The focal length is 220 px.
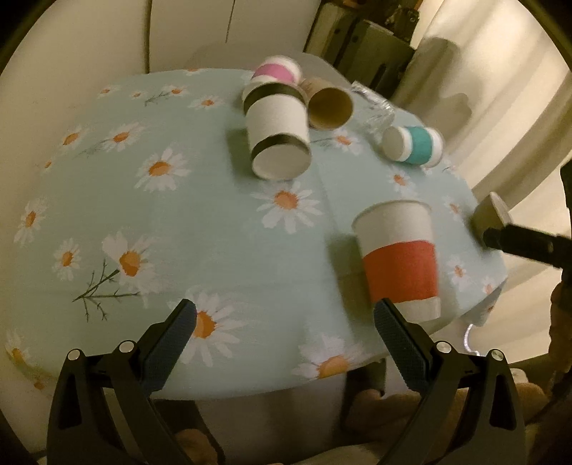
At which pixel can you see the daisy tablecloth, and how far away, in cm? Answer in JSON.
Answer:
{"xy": [178, 232], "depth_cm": 16.4}

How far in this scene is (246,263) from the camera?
0.552 ft

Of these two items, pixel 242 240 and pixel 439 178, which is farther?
pixel 439 178

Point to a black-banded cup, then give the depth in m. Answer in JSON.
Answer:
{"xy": [277, 136], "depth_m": 0.173}

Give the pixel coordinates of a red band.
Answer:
(398, 257)

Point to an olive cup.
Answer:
[492, 213]

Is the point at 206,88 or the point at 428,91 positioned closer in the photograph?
the point at 206,88

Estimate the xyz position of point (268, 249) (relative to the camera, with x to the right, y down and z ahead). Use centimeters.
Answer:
(-1.6, 0.8, 17.9)

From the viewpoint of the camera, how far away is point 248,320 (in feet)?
0.486

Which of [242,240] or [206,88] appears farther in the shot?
[206,88]

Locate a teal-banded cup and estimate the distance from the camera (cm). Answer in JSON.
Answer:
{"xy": [415, 146], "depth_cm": 26.4}

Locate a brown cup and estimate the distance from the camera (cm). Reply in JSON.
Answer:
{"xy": [329, 105], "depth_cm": 27.4}

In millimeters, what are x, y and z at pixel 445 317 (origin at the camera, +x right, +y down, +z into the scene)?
(179, 88, 192)

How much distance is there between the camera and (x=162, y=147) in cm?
20.2

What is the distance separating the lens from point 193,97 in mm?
262

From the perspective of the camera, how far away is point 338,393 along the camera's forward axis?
0.487 m

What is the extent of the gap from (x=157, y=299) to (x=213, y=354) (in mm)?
56

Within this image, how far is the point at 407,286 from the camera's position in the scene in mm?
135

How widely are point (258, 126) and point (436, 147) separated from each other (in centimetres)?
27.9

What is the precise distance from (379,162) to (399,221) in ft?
0.591

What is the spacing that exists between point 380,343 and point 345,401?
18.71 inches

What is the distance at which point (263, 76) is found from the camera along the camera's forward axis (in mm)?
231

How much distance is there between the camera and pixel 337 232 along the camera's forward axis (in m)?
0.205
